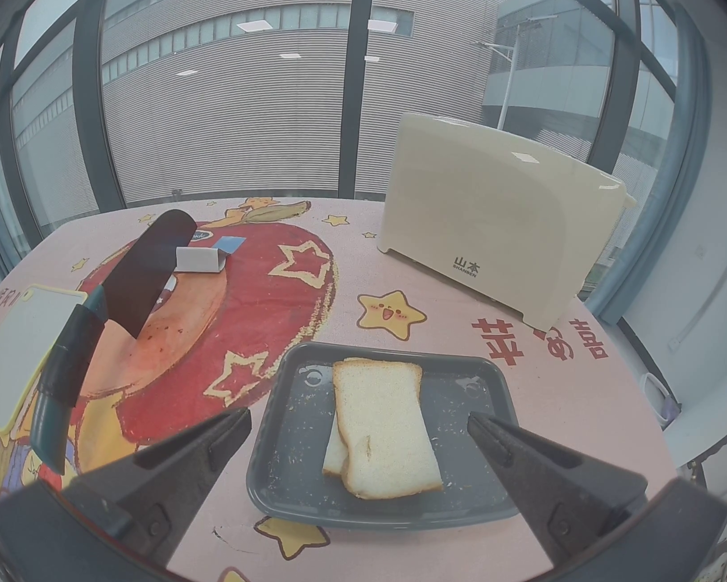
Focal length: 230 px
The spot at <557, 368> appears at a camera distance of 17.5 cm.
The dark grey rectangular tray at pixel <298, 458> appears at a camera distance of 10.9 cm.
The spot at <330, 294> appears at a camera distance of 22.4 cm.
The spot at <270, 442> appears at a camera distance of 11.1 cm.
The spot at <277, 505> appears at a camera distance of 8.4 cm.
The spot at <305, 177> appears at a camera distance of 109.5 cm.
